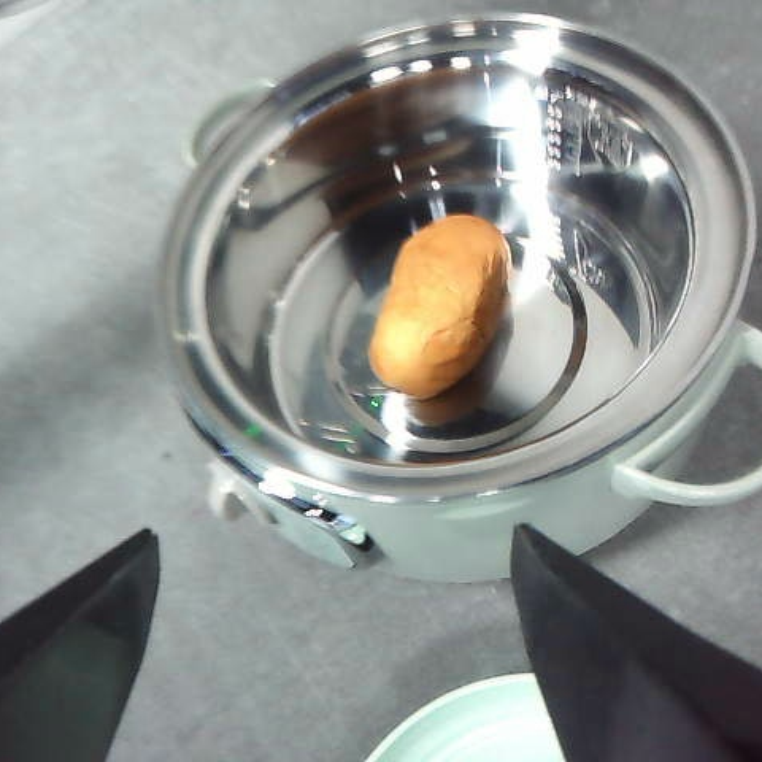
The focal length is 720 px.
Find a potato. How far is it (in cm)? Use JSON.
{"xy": [440, 313], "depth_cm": 31.1}
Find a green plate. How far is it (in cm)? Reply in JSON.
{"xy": [494, 718], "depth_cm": 31.4}
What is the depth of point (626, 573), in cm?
34.0
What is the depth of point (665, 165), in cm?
29.6
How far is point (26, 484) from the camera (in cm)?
44.9
